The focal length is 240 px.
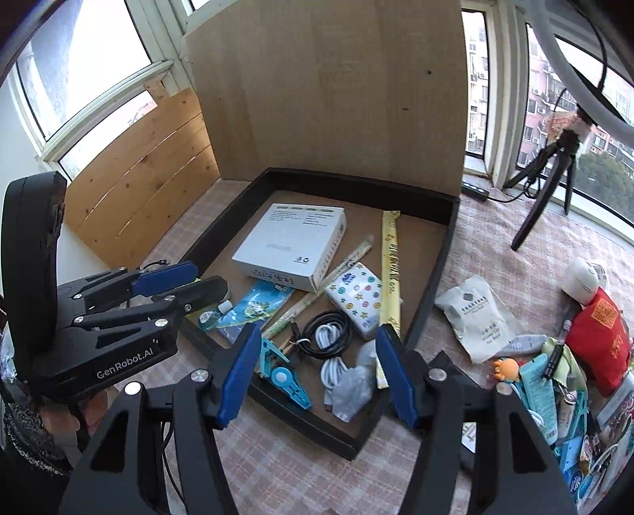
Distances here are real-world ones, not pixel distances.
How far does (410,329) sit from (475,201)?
0.846 ft

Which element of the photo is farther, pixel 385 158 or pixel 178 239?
pixel 178 239

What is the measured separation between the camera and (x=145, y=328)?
0.092 m

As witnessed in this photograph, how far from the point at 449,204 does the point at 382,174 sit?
111 millimetres

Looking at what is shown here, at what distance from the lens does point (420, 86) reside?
22.2cm

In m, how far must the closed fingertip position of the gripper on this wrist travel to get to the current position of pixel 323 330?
0.127

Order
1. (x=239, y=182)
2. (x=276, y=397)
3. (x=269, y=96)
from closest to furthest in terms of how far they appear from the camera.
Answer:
(x=276, y=397), (x=269, y=96), (x=239, y=182)

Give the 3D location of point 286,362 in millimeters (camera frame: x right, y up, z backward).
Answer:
(-31, -98, -229)

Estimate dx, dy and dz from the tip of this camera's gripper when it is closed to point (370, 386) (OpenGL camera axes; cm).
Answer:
(4.6, -7.3, -6.6)

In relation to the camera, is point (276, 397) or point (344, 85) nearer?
point (276, 397)

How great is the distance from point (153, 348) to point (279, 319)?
0.198 m

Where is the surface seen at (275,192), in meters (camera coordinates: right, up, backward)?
(-0.083, 0.140, -0.458)

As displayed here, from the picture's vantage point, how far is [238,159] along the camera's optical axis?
0.492m

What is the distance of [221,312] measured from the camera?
311 mm

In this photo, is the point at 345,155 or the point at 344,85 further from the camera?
the point at 345,155

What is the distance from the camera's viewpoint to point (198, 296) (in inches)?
5.66

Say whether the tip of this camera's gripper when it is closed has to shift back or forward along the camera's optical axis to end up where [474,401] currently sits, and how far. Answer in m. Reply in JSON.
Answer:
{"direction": "back", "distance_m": 0.068}

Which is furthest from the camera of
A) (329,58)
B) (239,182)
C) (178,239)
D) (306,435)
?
(239,182)

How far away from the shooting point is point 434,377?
0.073m

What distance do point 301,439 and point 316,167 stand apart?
0.400 metres

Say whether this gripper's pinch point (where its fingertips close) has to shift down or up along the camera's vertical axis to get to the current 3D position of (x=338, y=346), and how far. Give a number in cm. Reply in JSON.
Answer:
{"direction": "down", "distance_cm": 4.2}

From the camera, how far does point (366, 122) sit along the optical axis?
0.977 ft

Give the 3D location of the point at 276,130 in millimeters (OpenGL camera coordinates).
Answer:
(-75, 242, -390)

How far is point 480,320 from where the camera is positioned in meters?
0.213

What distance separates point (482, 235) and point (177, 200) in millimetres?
628

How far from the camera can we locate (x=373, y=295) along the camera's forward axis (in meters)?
0.247

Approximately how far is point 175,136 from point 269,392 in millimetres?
592
